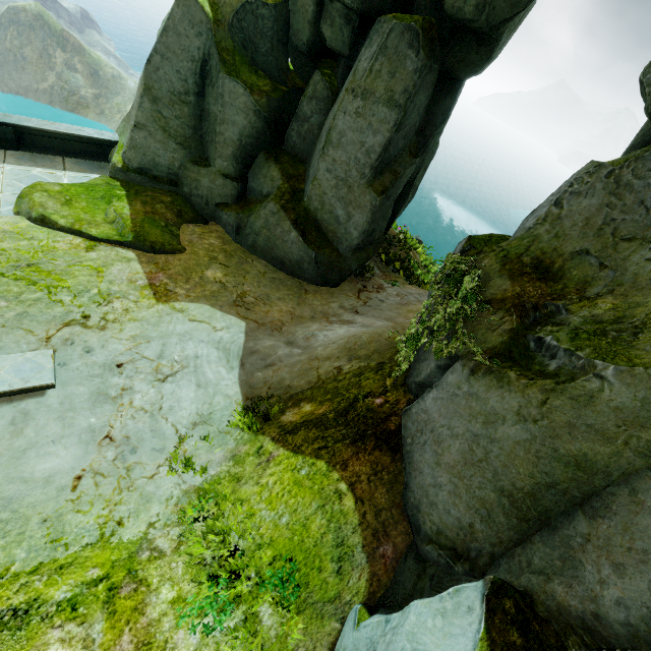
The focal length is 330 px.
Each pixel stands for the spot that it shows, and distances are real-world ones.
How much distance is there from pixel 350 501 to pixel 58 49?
5196 cm

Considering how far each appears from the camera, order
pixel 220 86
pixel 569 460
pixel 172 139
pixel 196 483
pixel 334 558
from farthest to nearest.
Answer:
pixel 172 139
pixel 220 86
pixel 196 483
pixel 334 558
pixel 569 460

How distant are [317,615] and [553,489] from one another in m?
3.11

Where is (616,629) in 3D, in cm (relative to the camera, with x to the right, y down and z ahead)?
(212, 221, 237)

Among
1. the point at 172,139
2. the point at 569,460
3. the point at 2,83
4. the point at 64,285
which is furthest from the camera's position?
the point at 2,83

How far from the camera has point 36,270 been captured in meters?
7.23

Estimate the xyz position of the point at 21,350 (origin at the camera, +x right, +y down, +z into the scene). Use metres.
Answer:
(-5.59, 0.46, 5.99)

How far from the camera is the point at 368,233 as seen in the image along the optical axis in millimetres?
9977

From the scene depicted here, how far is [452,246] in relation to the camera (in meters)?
72.3

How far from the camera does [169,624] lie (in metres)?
3.77

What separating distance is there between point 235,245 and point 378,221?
4604mm

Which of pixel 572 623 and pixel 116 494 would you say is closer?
pixel 572 623

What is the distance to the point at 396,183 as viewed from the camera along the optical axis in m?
9.51

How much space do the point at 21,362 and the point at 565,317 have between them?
8545mm

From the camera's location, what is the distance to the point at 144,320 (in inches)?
289

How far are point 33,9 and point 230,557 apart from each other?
53161 millimetres

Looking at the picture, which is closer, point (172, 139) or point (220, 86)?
point (220, 86)

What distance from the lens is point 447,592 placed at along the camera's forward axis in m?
3.03

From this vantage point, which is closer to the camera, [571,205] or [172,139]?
[571,205]

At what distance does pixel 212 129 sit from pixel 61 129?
17.8 feet

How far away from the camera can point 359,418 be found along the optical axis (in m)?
5.20

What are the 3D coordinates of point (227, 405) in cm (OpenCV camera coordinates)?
(-204, 166, 676)

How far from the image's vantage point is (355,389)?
5699mm
